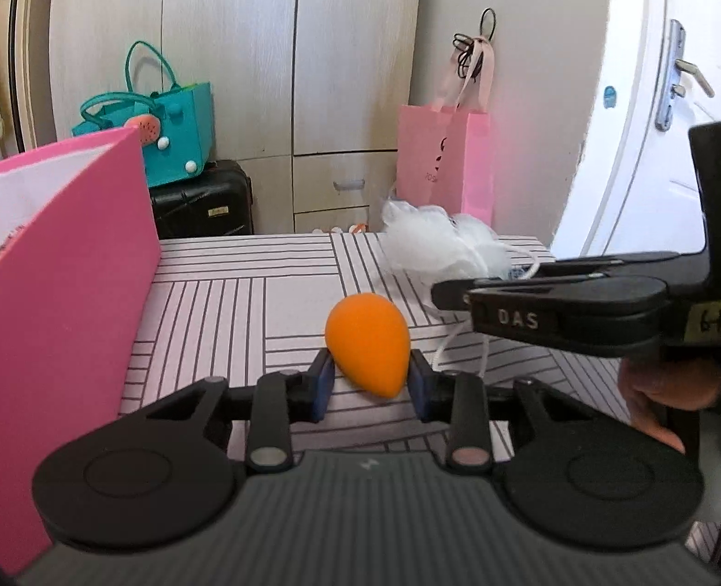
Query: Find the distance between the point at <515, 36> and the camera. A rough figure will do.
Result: 46 centimetres
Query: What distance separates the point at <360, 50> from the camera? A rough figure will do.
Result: 77 centimetres
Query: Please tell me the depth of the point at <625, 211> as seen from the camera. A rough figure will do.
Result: 48 centimetres
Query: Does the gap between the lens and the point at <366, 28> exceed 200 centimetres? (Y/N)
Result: N
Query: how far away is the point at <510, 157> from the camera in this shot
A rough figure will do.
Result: 57 centimetres
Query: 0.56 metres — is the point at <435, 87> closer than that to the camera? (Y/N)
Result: N
